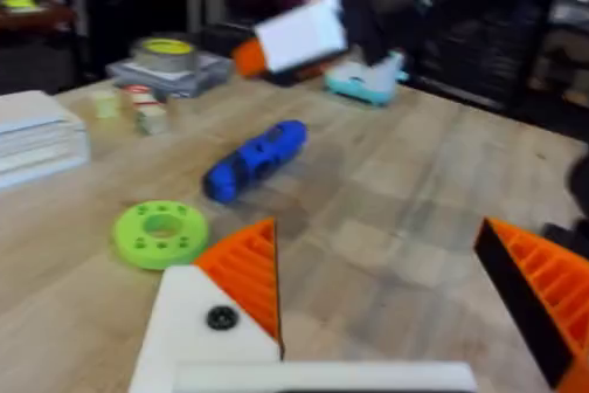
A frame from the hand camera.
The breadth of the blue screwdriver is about 2.0 in.
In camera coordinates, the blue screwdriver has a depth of 20.2 in.
